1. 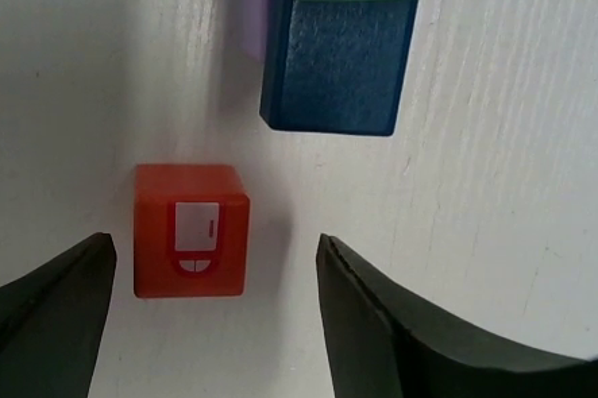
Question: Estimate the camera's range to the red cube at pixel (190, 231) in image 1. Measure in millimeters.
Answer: 136

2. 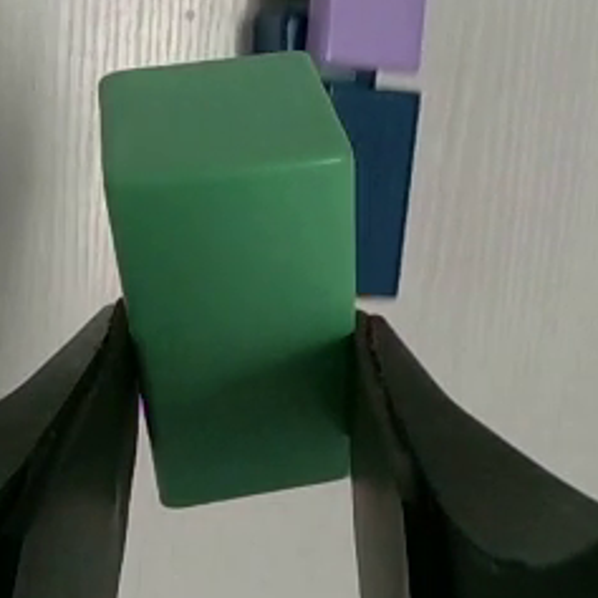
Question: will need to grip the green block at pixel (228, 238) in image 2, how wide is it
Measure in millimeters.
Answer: 30

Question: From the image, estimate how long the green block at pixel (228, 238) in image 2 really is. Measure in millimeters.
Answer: 66

